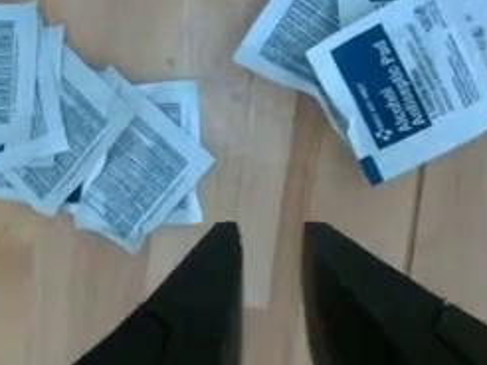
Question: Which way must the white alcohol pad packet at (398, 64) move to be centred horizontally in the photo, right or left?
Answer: left

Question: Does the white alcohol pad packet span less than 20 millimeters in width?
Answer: no

